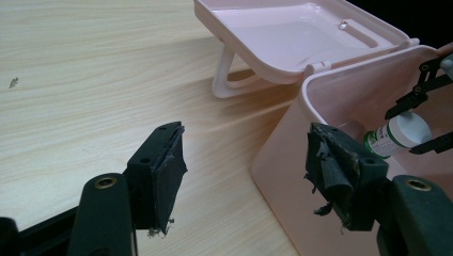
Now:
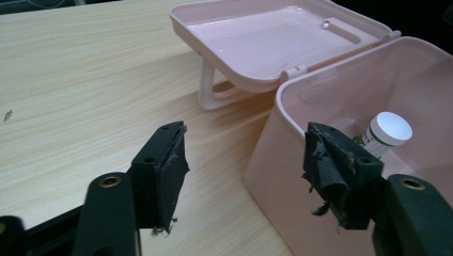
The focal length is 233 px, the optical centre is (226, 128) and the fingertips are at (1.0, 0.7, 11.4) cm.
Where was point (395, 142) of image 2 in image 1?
[408, 142]
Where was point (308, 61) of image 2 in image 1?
[331, 58]
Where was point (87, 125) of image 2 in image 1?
[95, 100]
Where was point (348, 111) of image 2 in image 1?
[358, 111]
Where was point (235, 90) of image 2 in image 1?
[249, 80]
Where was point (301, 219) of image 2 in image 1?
[304, 213]
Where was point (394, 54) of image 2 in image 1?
[411, 61]
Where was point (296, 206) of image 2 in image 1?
[300, 199]
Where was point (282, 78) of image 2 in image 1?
[307, 71]
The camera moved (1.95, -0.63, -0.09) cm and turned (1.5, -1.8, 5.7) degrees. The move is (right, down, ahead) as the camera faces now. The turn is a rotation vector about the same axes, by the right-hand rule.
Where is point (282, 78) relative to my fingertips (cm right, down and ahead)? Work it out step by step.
Match in image 1: (307, 71)
Lens distortion: small
Corrected for the turn = (307, 71) rotated by (-1.5, 1.8, -5.7) degrees = (309, 69)
Parallax in x = 309 − 282 = 27 px
Pixels from centre = 309 − 226 = 83 px
Depth = (focal length × move right − pixels from centre × move ahead) ÷ parallax = (233 × 1.95 − 83 × (-0.09)) ÷ 27 = (454.35 − (-7.47)) ÷ 27 = 461.82 ÷ 27 = 17.1 cm
Right of the camera = (x − centre x) × depth ÷ focal length = (282 − 226) × 17.1 ÷ 233 = 4.1 cm
Down from the camera = (y − centre y) × depth ÷ focal length = (78 − 128) × 17.1 ÷ 233 = -3.7 cm
From the fingertips = (right, down, depth) − fingertips = (4.1, -3.7, 17.1) − (1.0, 0.7, 11.4) = (3.1, -4.4, 5.7) cm
Would closing now pinch that exact spot? no
